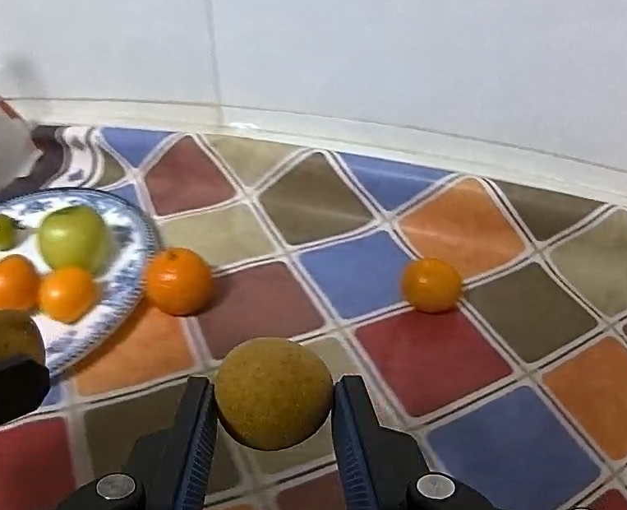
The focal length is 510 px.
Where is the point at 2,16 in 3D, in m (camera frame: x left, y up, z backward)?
(0.311, 0.245, -0.403)

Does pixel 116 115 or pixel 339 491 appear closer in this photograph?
pixel 339 491

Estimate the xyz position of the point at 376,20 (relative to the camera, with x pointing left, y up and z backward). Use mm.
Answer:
(-45, 157, -316)

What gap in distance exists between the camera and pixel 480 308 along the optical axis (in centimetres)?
29.9

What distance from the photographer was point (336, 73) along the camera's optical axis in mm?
349

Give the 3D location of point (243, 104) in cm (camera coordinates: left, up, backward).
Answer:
(5.5, 12.0, -39.0)

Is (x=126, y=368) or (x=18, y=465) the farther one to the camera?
(x=126, y=368)

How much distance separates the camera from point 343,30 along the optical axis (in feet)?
1.073

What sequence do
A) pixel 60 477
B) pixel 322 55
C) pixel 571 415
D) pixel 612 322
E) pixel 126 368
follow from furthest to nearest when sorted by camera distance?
pixel 322 55, pixel 612 322, pixel 126 368, pixel 571 415, pixel 60 477

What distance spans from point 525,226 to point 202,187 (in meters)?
0.248

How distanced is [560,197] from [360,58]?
0.168 metres

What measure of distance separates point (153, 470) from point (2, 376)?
0.220ft

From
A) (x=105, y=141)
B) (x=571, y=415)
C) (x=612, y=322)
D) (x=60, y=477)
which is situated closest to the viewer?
(x=60, y=477)

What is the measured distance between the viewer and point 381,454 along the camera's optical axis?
0.092 m

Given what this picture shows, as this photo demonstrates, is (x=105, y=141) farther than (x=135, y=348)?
Yes

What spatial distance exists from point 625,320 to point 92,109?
0.482 m

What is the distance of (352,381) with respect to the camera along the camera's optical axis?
0.118m

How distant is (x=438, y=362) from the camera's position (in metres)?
0.267

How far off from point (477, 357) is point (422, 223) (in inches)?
4.44

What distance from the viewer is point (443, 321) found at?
29.1 cm

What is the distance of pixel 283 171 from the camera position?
372mm

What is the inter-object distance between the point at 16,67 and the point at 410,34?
0.399 meters

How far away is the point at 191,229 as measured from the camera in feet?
1.191
